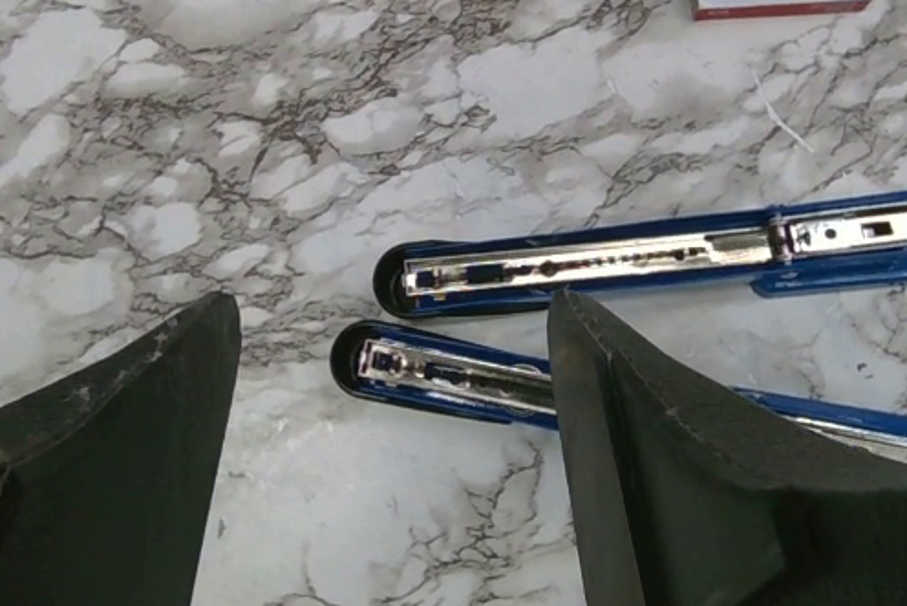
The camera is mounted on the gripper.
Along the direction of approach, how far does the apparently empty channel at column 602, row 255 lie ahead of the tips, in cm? 8.2 centimetres
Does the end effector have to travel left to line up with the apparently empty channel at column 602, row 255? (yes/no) no
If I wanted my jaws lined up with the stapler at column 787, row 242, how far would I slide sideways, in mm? 130 millimetres to the right
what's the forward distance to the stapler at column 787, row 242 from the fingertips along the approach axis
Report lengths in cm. 8.4 centimetres
